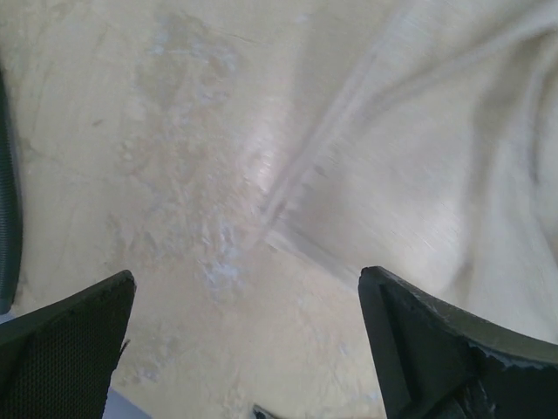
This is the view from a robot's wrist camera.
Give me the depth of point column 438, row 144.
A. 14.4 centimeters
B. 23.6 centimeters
B
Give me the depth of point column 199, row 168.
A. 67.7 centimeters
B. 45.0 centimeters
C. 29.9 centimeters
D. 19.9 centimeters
C
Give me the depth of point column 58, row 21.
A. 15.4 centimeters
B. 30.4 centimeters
B
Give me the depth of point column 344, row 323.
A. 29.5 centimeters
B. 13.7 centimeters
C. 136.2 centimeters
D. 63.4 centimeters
A
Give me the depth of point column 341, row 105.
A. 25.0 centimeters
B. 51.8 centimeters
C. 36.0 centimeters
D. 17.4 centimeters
A
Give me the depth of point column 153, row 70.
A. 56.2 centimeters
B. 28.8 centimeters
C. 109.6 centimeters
B
